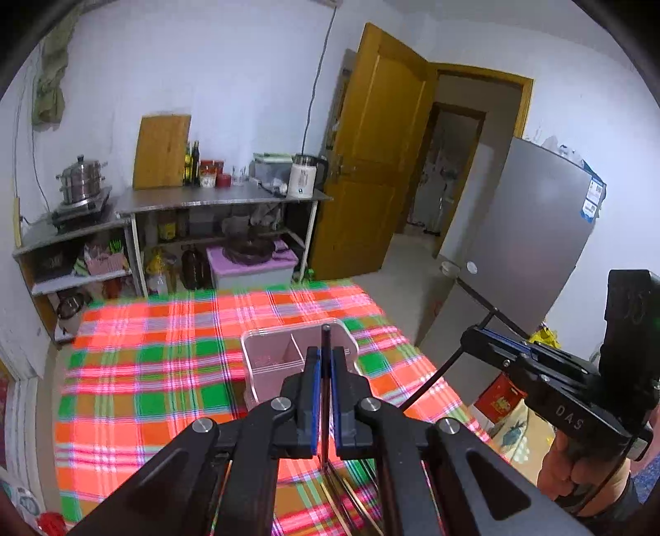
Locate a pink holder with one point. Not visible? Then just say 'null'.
column 264, row 355
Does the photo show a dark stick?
yes
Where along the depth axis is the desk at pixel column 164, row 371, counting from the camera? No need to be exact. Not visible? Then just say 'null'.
14 in
